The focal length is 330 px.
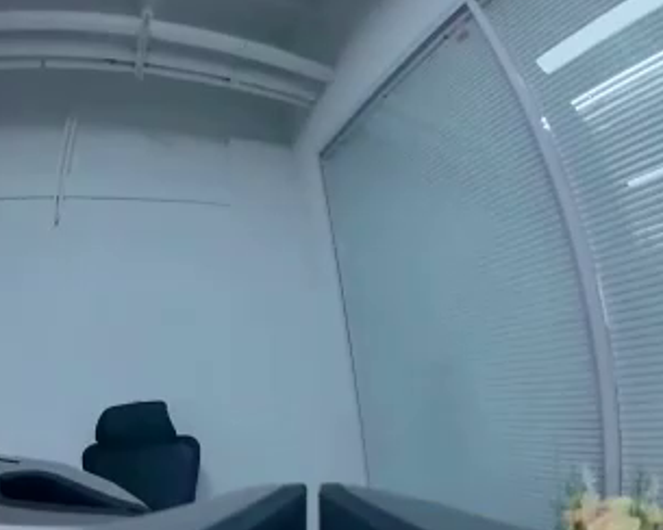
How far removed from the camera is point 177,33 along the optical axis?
1.308 meters

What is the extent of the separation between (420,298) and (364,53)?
125.3cm

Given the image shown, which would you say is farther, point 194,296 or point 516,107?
point 194,296

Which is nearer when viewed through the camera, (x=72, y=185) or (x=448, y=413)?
(x=448, y=413)

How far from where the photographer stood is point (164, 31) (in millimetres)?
1268

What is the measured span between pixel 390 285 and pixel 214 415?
999mm

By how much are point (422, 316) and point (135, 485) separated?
52.26 inches

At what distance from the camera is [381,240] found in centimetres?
145.3

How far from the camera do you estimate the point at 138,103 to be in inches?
67.30

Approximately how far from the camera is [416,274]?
1277mm

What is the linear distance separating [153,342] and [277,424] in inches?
28.42

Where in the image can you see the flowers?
[609,518]

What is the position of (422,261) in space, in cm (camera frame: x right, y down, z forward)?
(35.0, -1.7, 125.6)

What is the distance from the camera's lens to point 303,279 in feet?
6.024

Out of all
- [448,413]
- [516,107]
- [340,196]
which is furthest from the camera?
[340,196]

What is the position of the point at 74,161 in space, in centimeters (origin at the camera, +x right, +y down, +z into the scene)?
(-130.1, -58.6, 141.6)

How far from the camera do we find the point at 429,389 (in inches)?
46.32

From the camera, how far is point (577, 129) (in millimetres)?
790
